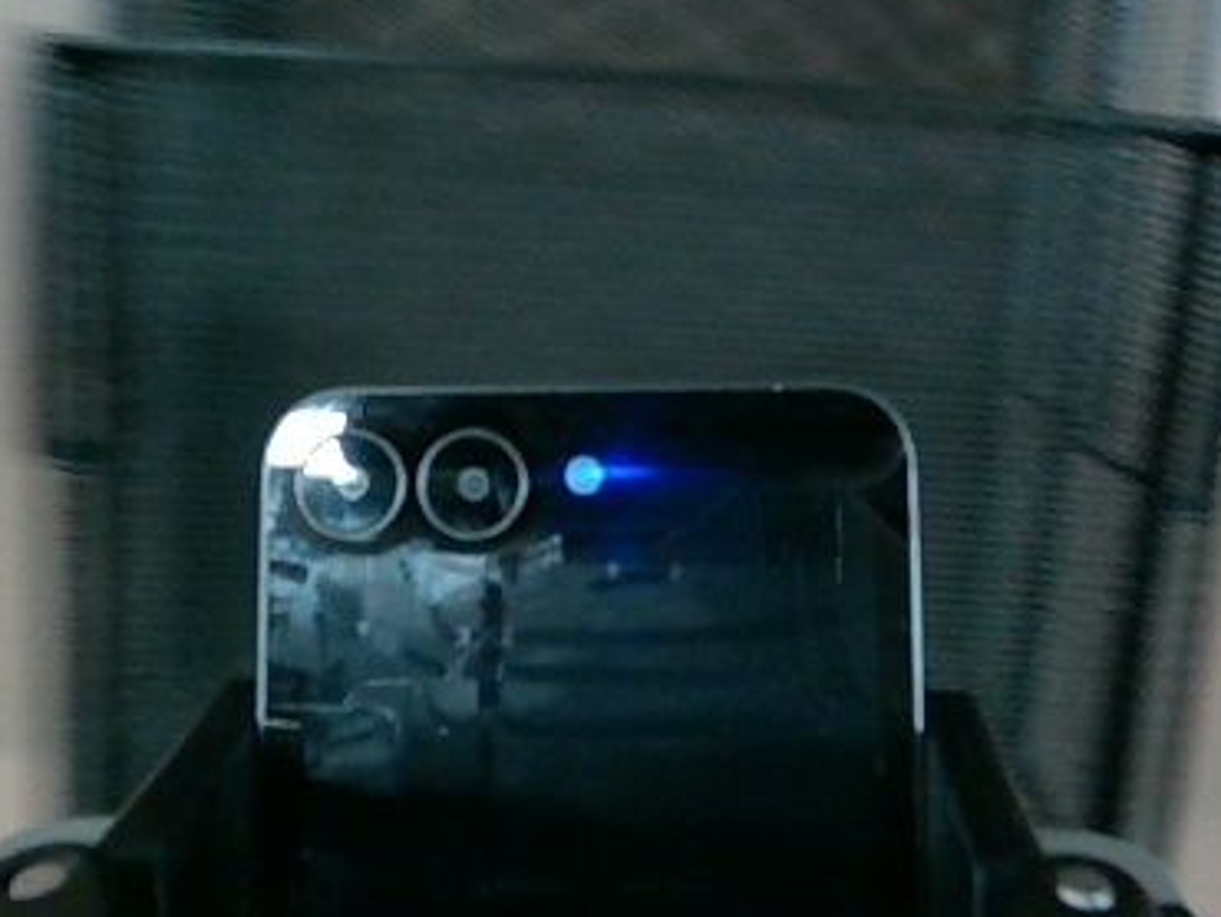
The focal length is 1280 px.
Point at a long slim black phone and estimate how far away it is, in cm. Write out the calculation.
Location: (595, 638)
Edges: (262, 724), (919, 724)
Size in the image = 919 − 262 = 657 px
Physical size ≈ 7.2 cm
Depth = focal length × physical size ÷ size in the image = 1280 × 7.2 ÷ 657 = 14.0 cm
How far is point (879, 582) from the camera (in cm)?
14.1
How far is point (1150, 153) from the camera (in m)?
0.298
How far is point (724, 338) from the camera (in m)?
0.408
